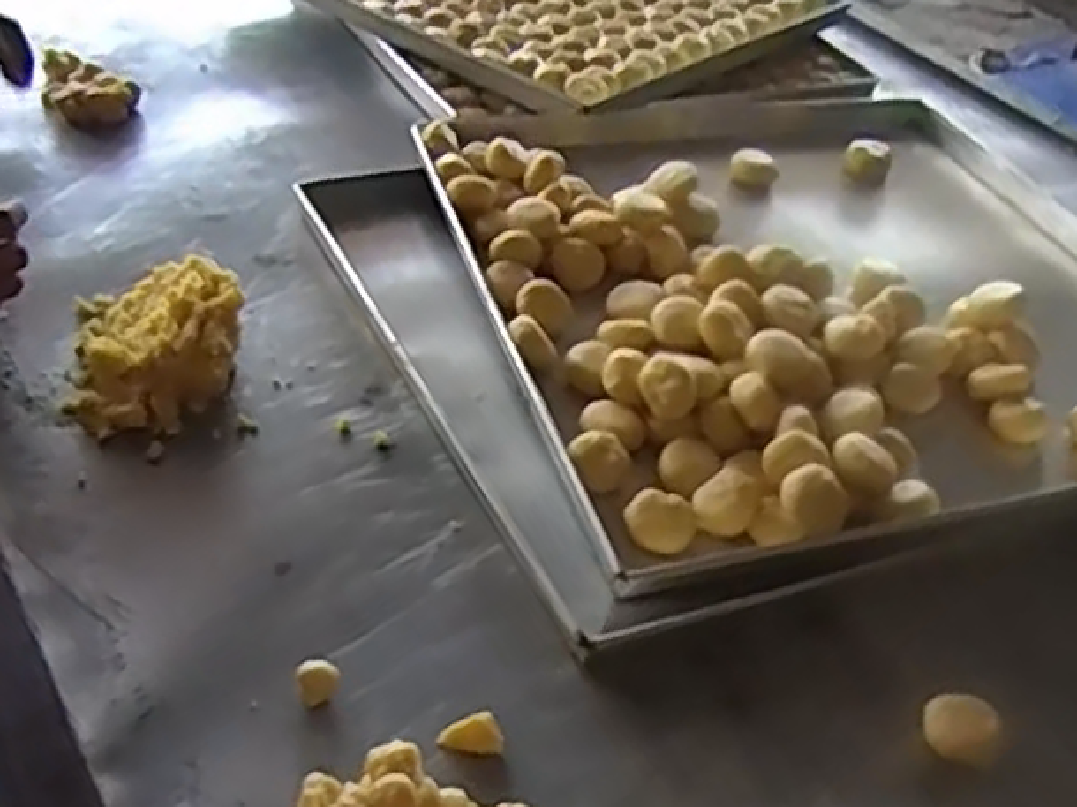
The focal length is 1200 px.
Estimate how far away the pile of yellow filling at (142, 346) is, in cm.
81.1
